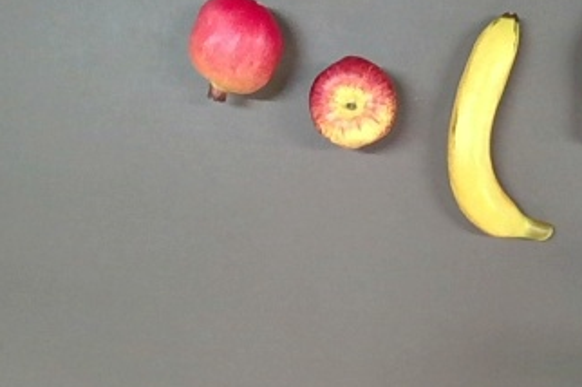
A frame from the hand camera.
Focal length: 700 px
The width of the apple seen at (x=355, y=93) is 70mm.
